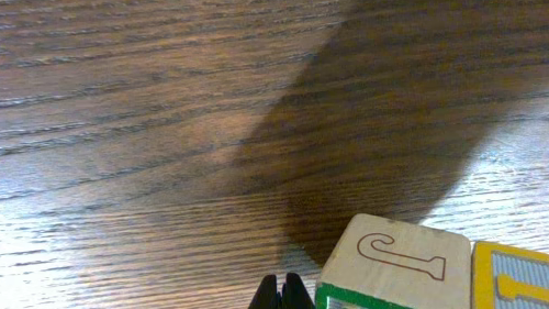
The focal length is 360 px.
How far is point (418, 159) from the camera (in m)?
0.10
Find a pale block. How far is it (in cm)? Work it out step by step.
Location: (392, 287)
Edge pixels: (317, 287), (470, 293)
Apparent size = √((470 − 317)² + (293 − 287)²) = 153 px
Real size ≈ 3.2 cm
Depth = focal length × real size ÷ apparent size = 360 × 3.2 ÷ 153 = 7.5 cm
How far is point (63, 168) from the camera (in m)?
0.08
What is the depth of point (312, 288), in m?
0.11
